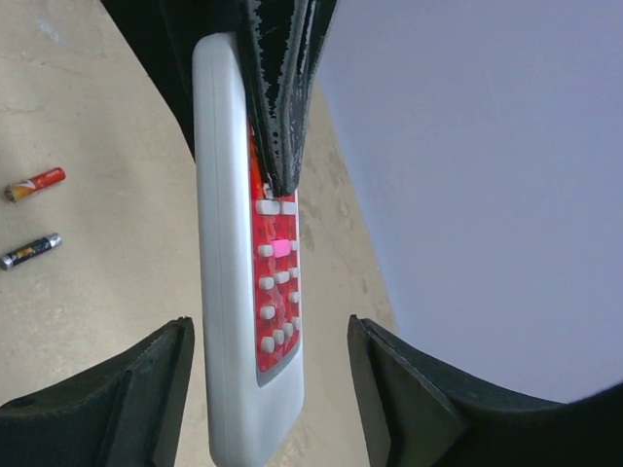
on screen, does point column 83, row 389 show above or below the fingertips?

Below

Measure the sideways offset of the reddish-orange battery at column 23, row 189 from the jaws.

Left by 17.2 cm

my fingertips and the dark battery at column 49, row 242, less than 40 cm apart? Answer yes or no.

Yes

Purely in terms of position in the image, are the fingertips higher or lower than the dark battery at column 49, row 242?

Lower

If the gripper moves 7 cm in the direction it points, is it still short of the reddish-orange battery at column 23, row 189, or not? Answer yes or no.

Yes

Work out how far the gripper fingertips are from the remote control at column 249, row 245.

3.6 cm

